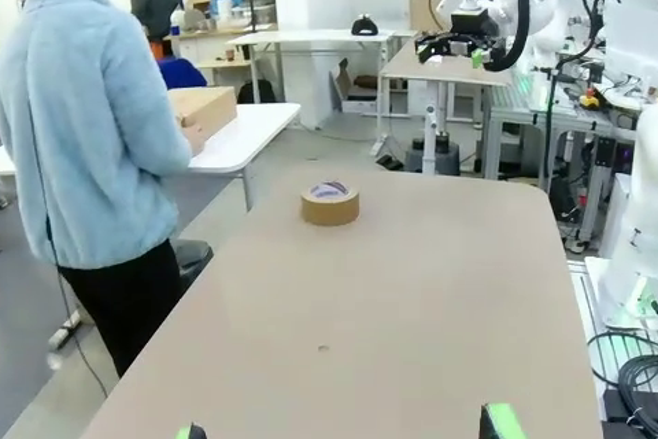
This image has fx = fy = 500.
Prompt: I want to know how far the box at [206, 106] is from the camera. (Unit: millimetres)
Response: Looks like 1342 mm.

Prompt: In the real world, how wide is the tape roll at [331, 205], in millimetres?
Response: My estimate is 108 mm.

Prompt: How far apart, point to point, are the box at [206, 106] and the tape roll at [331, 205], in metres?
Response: Just about 0.67 m.

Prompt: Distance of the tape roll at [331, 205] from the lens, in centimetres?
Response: The depth is 89 cm.

